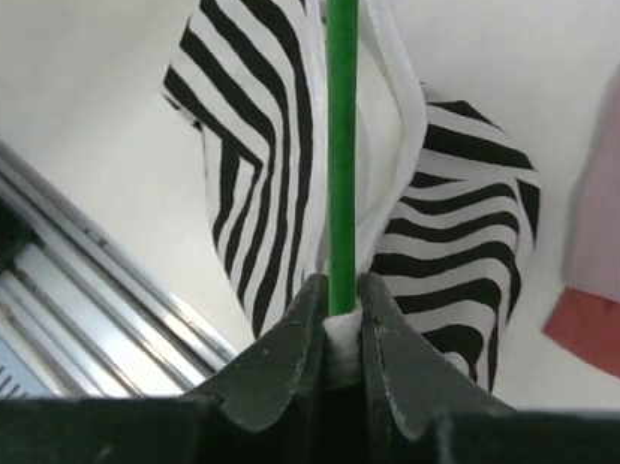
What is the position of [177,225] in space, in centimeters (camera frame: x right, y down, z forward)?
(-10.9, -0.6, 50.1)

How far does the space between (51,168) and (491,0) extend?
1.380 ft

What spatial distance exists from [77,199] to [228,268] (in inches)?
6.47

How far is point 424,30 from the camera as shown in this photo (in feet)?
1.604

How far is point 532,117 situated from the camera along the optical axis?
442 mm

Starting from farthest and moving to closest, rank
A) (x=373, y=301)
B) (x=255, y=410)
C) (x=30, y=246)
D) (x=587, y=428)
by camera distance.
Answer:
(x=30, y=246) > (x=373, y=301) > (x=255, y=410) > (x=587, y=428)

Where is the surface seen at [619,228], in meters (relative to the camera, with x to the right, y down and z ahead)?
(0.207, -0.002, 0.375)

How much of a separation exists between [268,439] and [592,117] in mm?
454

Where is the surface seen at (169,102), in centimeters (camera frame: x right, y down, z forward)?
(-12.4, -11.6, 53.1)

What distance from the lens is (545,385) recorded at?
0.390 m

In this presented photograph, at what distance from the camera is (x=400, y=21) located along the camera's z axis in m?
0.498

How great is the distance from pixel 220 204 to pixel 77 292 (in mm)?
142

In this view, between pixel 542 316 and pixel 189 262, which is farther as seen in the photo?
pixel 189 262

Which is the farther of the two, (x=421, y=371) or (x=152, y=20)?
(x=152, y=20)

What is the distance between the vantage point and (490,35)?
0.471m

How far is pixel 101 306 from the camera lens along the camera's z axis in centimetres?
49.7

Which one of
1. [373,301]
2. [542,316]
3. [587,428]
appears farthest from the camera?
[542,316]

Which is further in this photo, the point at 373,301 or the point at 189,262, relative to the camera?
the point at 189,262

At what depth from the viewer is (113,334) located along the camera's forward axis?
1.599 ft

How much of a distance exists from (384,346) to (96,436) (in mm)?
65

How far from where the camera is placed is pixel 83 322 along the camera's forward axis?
19.59 inches

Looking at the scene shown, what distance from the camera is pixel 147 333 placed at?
48.0 centimetres

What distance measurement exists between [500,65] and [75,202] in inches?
15.17
